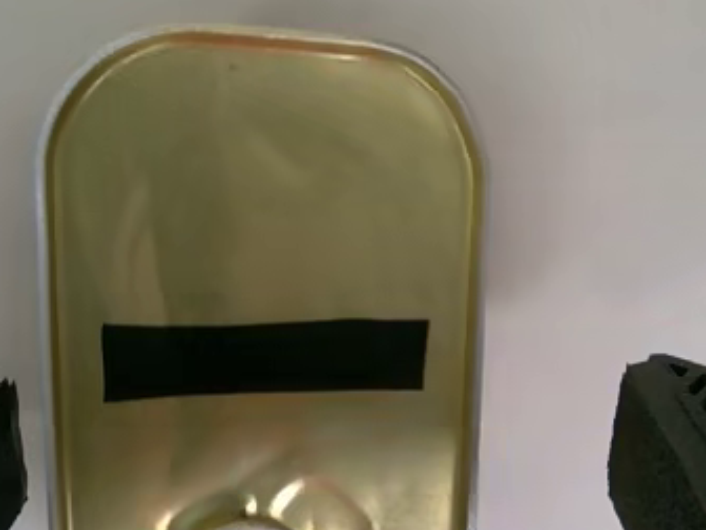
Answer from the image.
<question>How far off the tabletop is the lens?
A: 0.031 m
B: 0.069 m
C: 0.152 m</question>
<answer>C</answer>
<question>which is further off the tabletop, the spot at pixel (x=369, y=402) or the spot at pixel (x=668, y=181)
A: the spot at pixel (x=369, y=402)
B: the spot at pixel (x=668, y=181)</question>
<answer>A</answer>
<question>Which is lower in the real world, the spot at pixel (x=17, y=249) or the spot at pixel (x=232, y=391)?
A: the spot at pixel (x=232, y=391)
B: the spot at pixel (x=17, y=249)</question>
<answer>B</answer>
